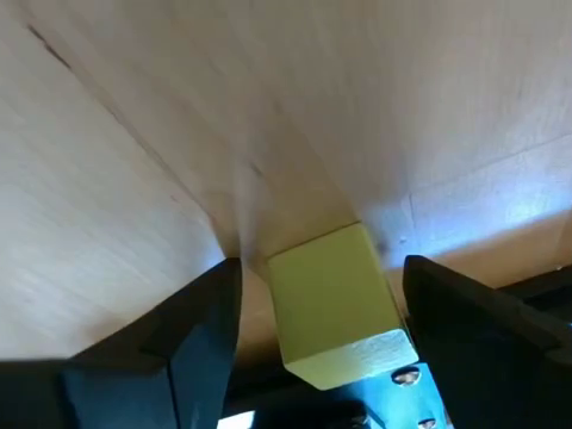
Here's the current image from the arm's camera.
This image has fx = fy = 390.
**Question:** Which one is closer up, pixel <505, 130> or pixel <147, 20>?
**Answer:** pixel <147, 20>

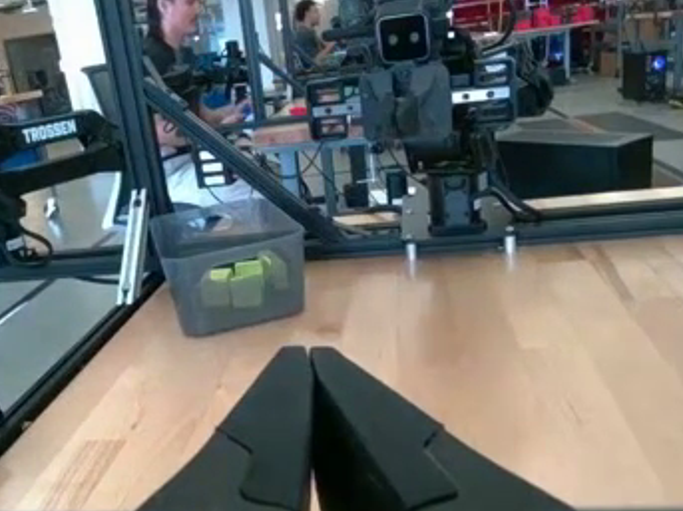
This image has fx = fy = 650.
**Question:** Which one is closer up, pixel <383, 130> or pixel <24, 319>?
**Answer:** pixel <383, 130>

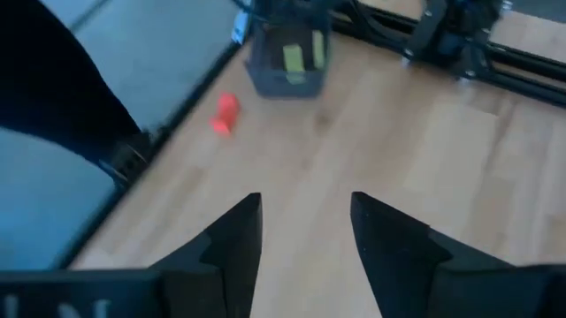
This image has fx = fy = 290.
**Question:** Which one is closer up, pixel <202, 223> or pixel <114, 40>?
**Answer:** pixel <202, 223>

